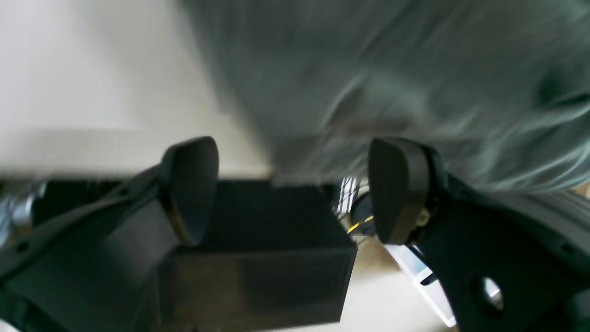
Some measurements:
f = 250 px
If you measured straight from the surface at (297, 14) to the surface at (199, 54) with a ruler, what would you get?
0.047 m

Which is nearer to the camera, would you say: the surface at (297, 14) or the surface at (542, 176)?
the surface at (297, 14)

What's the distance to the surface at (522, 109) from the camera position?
0.149 m

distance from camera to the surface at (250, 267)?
0.508 m

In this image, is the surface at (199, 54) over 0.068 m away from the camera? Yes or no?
yes

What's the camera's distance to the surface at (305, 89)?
0.122 m

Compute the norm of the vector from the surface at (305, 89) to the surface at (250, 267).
0.465 m

